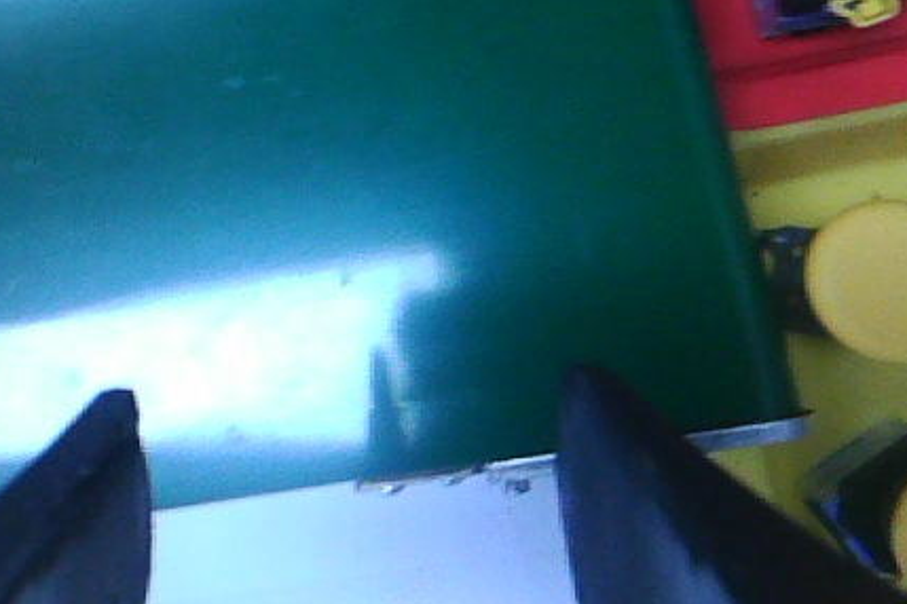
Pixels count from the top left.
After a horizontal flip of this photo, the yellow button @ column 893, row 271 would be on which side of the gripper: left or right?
left
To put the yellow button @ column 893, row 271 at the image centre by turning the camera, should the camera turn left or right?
right
